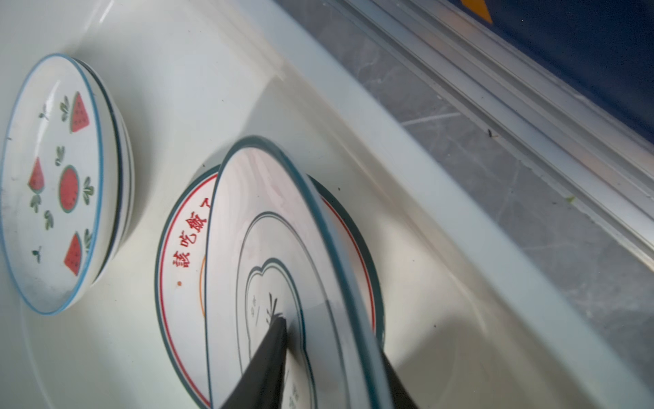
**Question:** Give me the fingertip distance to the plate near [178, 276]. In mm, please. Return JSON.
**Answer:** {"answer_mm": 145}

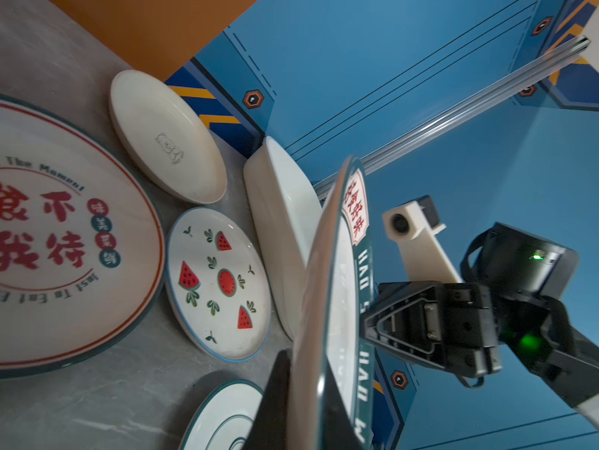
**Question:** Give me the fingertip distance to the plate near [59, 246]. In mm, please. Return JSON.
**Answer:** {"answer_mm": 230}

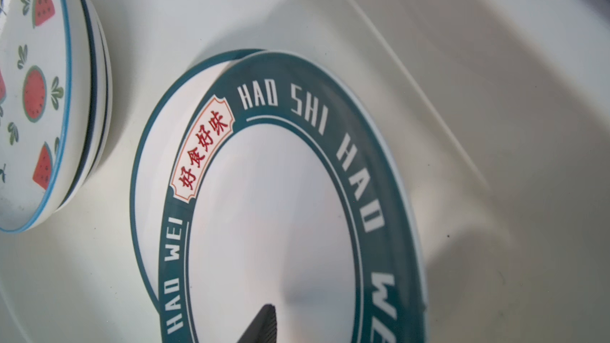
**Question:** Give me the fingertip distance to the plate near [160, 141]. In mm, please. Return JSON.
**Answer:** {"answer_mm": 152}

